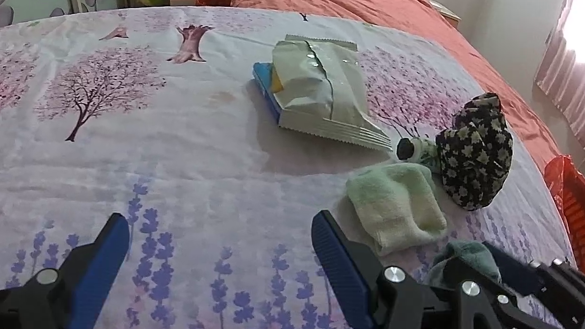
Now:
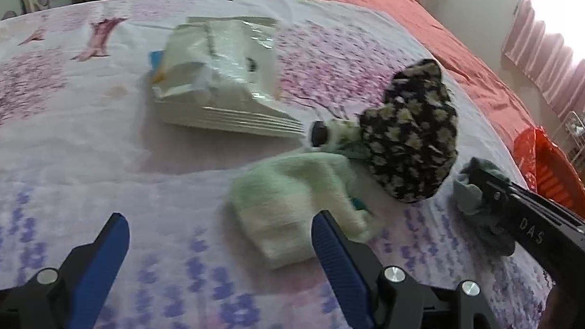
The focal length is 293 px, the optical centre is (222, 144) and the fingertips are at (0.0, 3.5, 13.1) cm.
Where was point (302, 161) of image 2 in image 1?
[404, 168]
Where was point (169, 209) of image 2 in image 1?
[294, 205]
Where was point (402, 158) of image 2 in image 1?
[468, 172]
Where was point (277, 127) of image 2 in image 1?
[373, 141]
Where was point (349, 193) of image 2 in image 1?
[435, 197]
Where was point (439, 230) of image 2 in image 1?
[490, 234]
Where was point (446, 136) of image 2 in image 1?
[505, 155]
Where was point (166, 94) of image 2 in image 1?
[289, 104]
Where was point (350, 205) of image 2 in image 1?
[438, 206]
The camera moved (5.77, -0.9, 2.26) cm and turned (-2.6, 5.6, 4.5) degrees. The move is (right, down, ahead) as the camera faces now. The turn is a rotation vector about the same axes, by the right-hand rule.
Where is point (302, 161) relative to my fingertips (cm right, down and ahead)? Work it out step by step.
Same point in image 1: (404, 168)
Lens distortion: too large to triangulate
Depth by eye ≈ 14.5 cm
Right of the camera = (x - centre x) × depth / focal length = (302 - 222) × 14.5 / 293 = 4.0 cm
Down from the camera = (y - centre y) × depth / focal length = (161 - 144) × 14.5 / 293 = 0.8 cm
From the fingertips = (right, down, depth) - fingertips = (4.0, 0.8, 14.5) - (0.0, 3.5, 13.1) = (4.0, -2.7, 1.4) cm
Would the fingertips close on that exact spot? no
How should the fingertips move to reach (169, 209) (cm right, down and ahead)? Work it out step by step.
Same point in image 1: (294, 205)
Lens distortion: small
Corrected for the turn = (294, 205) rotated by (2.6, -5.6, -4.5) degrees = (268, 186)
Disparity in x = 268 - 169 = 99 px
Pixels from centre = 268 - 222 = 46 px
Depth = (focal length × move right - pixels from centre × move ahead) / disparity = (293 × 5.77 - 46 × 2.26) / 99 = (1690.61 - 103.96) / 99 = 1586.65 / 99 = 16.0 cm
Right of the camera = (x - centre x) × depth / focal length = (169 - 222) × 16.0 / 293 = -2.9 cm
Down from the camera = (y - centre y) × depth / focal length = (209 - 144) × 16.0 / 293 = 3.5 cm
From the fingertips = (right, down, depth) - fingertips = (-2.9, 3.5, 16.0) - (0.0, 3.5, 13.1) = (-2.9, 0.0, 2.9) cm
Would the fingertips close on that exact spot? no
